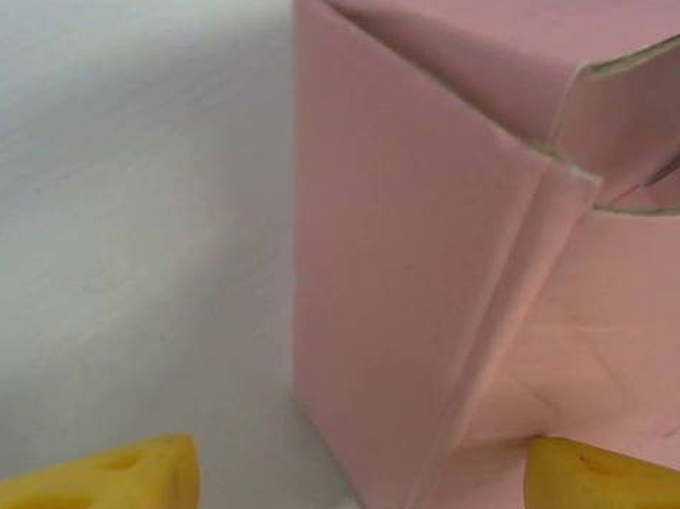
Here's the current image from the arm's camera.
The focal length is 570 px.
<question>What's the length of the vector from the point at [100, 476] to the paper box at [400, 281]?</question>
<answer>1.9 in</answer>
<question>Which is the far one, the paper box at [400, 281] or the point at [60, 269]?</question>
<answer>the point at [60, 269]</answer>
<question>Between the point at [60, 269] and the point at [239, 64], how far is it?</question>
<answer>3.0 in</answer>
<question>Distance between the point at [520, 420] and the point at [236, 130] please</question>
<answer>4.3 in</answer>
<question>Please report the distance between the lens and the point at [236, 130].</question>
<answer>6.2 in</answer>
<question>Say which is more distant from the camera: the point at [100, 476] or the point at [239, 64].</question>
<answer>the point at [239, 64]</answer>
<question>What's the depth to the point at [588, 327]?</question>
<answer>2.7 in</answer>
